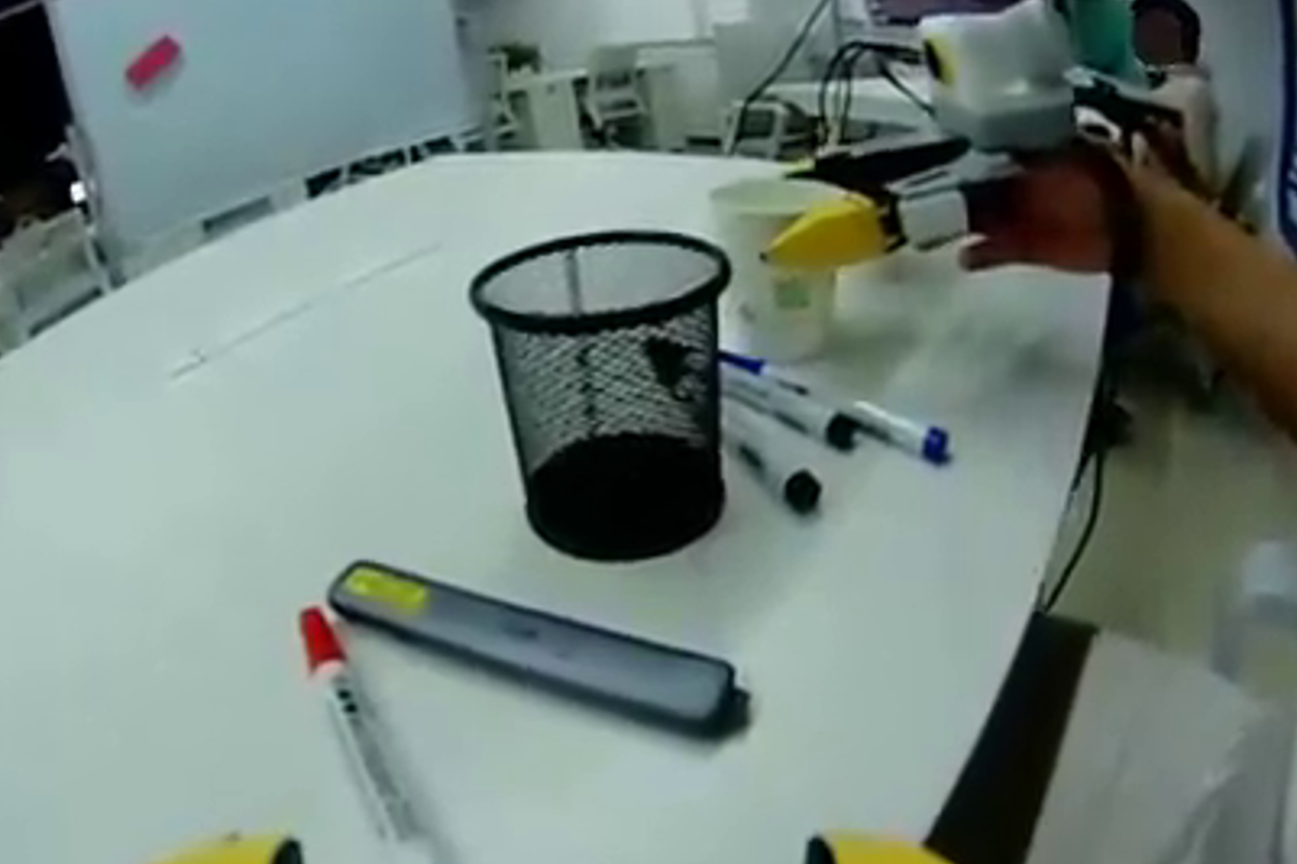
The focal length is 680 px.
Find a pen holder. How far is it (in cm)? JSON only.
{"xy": [603, 325], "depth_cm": 19.0}
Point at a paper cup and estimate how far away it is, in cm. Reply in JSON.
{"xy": [781, 312], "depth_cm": 32.8}
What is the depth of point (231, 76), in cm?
104.0
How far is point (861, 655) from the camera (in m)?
0.199
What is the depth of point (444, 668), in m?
0.225
